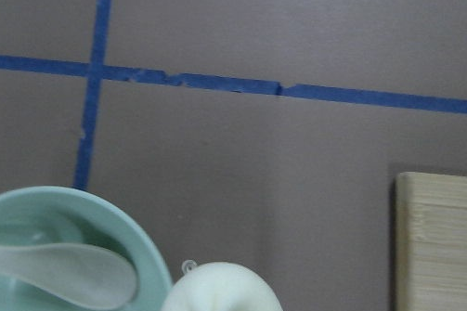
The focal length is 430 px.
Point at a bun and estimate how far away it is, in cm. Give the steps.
Pixel: (223, 304)
Endpoints: (162, 304), (279, 304)
Size in pixels = 279 - 162 = 117 px
Actual size ~ 4.7 cm
Depth = focal length * actual size / size in pixels = 430 * 4.7 / 117 = 17.3 cm
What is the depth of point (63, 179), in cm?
28.4
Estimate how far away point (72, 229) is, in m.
0.262
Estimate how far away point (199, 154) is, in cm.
28.7
